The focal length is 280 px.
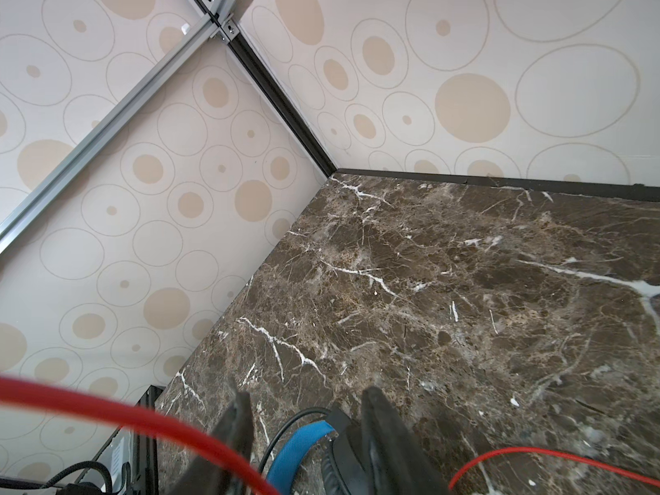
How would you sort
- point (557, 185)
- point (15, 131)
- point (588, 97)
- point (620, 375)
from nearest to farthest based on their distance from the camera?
1. point (620, 375)
2. point (588, 97)
3. point (557, 185)
4. point (15, 131)

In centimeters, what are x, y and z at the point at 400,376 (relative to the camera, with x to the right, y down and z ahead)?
(8.5, 14.8, 35.0)

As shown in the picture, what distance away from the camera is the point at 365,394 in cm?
9.9

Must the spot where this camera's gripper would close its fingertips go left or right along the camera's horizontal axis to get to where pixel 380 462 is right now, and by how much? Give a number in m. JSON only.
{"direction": "right", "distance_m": 0.021}

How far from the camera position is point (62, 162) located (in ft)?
1.559

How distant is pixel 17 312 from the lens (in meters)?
0.505

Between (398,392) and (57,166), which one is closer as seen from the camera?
(398,392)

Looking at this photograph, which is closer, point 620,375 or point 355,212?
point 620,375

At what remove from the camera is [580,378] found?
0.860 feet

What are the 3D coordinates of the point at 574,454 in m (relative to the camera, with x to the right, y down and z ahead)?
(0.193, 0.154, 0.238)

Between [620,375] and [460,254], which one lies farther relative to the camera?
[460,254]

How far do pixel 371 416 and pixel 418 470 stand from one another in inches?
0.82

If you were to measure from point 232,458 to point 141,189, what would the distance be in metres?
0.671

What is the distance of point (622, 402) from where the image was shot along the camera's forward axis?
9.47 inches

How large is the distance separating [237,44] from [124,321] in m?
0.650

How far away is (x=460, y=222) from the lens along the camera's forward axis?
16.85 inches

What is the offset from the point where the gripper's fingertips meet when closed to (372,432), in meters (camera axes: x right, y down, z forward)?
(0.020, -0.001, -0.015)

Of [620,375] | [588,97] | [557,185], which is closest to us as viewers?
[620,375]

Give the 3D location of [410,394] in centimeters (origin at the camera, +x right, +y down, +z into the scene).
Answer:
(9.1, 15.9, 33.1)

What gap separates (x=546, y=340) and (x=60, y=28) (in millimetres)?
844

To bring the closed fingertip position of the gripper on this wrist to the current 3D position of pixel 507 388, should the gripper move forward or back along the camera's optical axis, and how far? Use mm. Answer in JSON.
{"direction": "forward", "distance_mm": 191}

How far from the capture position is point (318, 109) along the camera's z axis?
64.2cm

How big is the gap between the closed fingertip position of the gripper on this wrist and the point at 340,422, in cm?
24.1

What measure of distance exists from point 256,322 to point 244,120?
0.456 meters

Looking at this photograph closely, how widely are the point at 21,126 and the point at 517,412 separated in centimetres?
82.6

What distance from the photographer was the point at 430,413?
0.309 m

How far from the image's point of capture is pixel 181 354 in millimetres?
713
